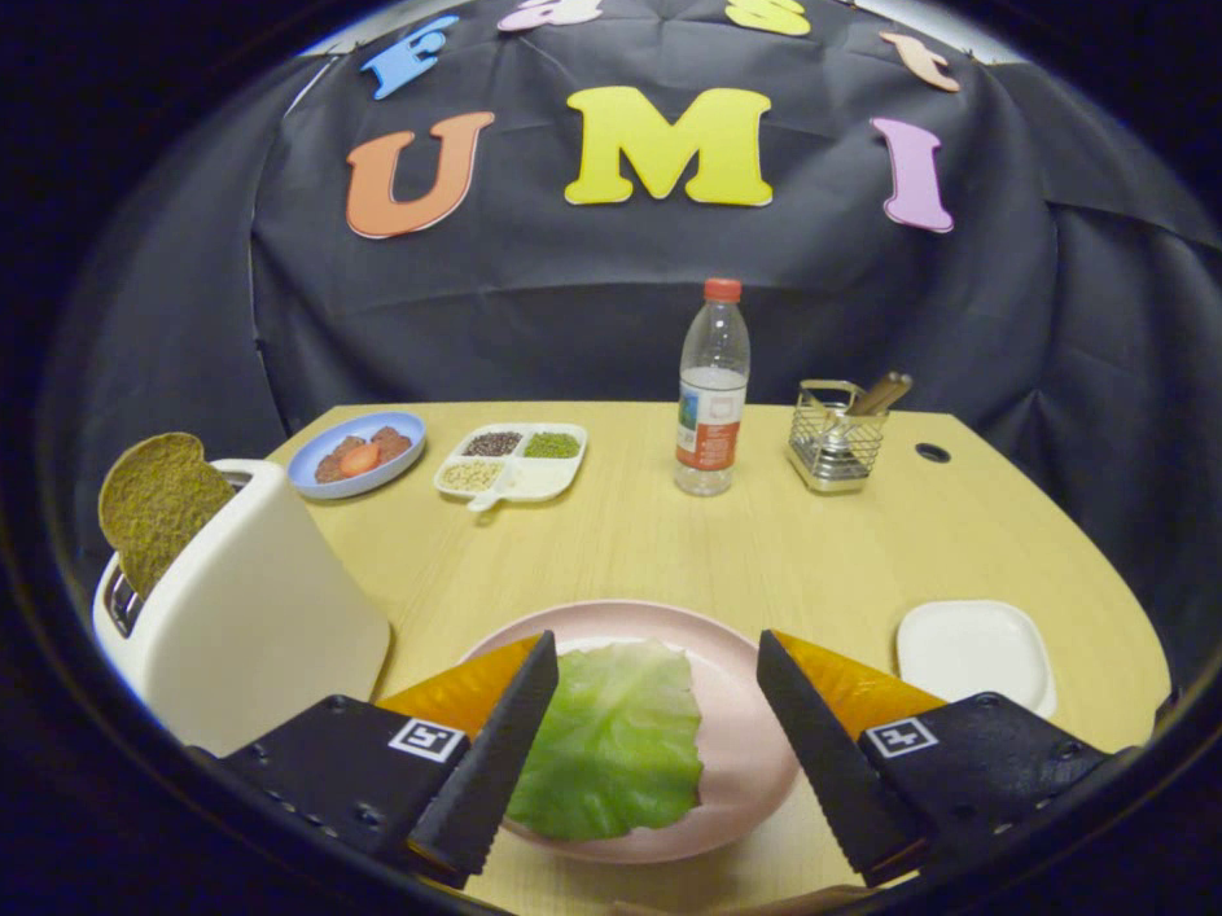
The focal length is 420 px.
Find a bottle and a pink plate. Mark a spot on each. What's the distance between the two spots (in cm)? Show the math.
Bottle: pixel (717, 337), depth ≈ 34.4 cm
Pink plate: pixel (745, 755), depth ≈ 17.3 cm
Difference across the image ≈ 31.2 cm
Depth difference = 34.4 − 17.3 = 17.1 cm
Total distance = √(difference across the image² + depth difference²) = √(31.2² + 17.1²) = 35.6 cm
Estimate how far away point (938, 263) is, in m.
0.625
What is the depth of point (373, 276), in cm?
55.7
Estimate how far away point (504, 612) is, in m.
0.276
